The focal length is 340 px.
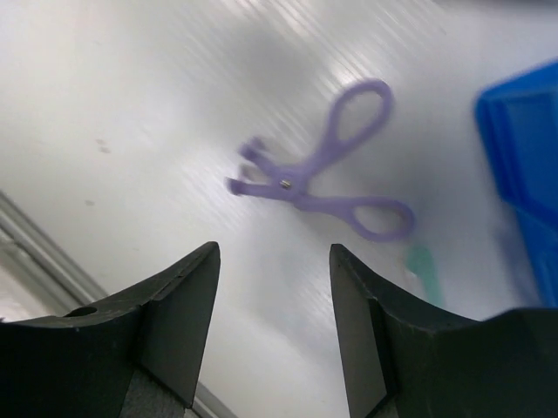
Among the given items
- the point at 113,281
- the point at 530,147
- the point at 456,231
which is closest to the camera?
the point at 530,147

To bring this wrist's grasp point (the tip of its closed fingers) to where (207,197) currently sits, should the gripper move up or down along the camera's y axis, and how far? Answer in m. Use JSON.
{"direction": "up", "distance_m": 0.025}

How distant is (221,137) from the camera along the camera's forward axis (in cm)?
19.4

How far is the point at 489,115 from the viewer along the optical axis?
15.5 centimetres

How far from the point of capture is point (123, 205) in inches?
8.63

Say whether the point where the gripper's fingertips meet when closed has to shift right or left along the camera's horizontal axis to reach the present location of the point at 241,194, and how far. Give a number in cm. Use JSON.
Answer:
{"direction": "left", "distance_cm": 2.1}

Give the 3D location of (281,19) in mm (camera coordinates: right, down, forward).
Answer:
(-3, -95, 172)

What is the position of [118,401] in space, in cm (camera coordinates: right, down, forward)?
(-3.3, 3.9, 6.7)

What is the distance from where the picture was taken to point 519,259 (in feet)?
0.59

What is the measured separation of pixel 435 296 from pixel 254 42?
171 mm

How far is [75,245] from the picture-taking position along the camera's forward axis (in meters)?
0.24

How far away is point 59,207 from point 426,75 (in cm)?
24.1

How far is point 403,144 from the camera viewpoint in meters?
0.18

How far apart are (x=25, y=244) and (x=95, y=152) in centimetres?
9.7

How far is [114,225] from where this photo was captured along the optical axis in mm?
225

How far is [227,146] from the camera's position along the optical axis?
0.20 m

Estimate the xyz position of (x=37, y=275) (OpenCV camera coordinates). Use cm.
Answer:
(-18.4, 5.1, 24.9)

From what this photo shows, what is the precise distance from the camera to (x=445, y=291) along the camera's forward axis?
19.1cm

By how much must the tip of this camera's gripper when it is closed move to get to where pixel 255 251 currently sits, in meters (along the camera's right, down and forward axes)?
(-0.013, 0.008, 0.060)

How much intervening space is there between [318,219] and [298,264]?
0.102ft

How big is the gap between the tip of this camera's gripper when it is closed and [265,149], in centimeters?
6.6

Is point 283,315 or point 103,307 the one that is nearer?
point 103,307

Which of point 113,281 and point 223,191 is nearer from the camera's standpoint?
point 223,191

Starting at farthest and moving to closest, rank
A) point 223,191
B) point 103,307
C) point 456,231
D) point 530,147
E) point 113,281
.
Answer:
point 113,281 > point 223,191 > point 456,231 > point 530,147 > point 103,307

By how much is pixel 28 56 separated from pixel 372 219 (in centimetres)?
22.8

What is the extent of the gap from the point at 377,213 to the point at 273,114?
78 mm

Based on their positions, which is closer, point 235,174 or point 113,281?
point 235,174
